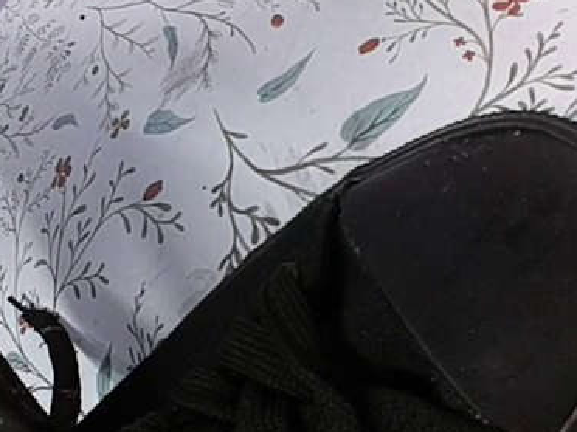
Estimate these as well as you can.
Operator: Measure the point at (497, 267) to the point at (259, 175), straight line. [mm] Return JSON.
Robot: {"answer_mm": 108}
Operator: What is the direct line distance between the point at (355, 141) and the point at (242, 245), in mm? Return JSON.
Robot: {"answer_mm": 49}
Operator: Given the point at (242, 245) and the point at (244, 363), return the one farther from the camera. Return JSON.
Robot: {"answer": "point at (242, 245)"}
